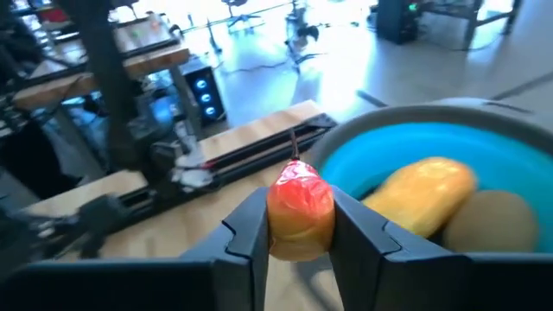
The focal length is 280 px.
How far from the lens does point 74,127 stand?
1.36 m

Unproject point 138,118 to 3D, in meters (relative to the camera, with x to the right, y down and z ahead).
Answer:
(-0.216, -0.055, 0.447)

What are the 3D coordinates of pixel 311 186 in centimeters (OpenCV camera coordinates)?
(1.2, 1.1, 9.3)

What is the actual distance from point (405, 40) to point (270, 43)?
164.3cm

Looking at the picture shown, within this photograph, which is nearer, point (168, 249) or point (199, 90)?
point (168, 249)

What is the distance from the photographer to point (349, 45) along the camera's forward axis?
3299 mm

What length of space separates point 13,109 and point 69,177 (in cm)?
54.3

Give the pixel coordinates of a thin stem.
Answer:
(295, 146)

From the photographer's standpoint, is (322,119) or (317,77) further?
(317,77)

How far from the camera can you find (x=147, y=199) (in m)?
0.53

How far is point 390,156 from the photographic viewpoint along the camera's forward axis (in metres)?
0.27

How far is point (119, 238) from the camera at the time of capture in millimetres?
495

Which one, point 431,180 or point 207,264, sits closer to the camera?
point 207,264

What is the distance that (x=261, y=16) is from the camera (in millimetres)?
4460

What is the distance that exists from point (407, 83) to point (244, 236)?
8.832 feet

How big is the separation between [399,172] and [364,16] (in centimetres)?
408.5

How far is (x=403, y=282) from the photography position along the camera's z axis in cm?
5.2

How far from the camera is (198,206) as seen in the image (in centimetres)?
52.5
